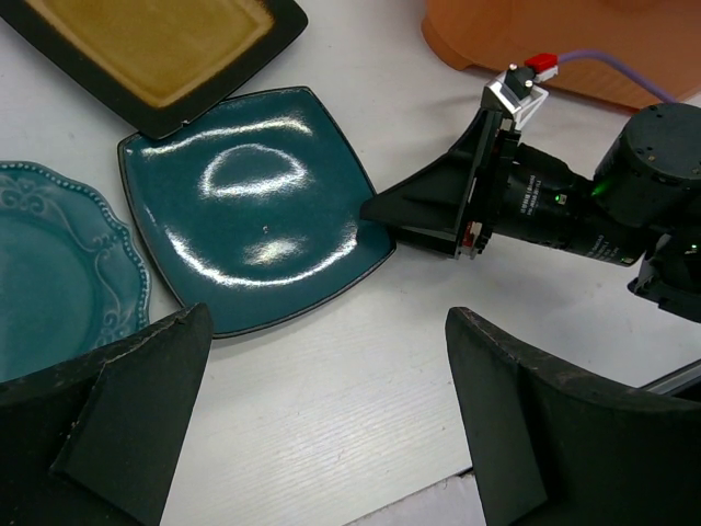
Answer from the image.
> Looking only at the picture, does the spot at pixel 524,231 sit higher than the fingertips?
Yes.
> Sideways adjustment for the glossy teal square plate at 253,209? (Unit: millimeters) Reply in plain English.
To be in line with the glossy teal square plate at 253,209, the fingertips should slide 66 millimeters to the left.
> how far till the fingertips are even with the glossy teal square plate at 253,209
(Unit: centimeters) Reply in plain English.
The remaining forward travel before the fingers are even with the glossy teal square plate at 253,209 is 16.8 centimeters.
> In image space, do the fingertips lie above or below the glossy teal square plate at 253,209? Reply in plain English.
The fingertips appear below the glossy teal square plate at 253,209 in the 2D image.
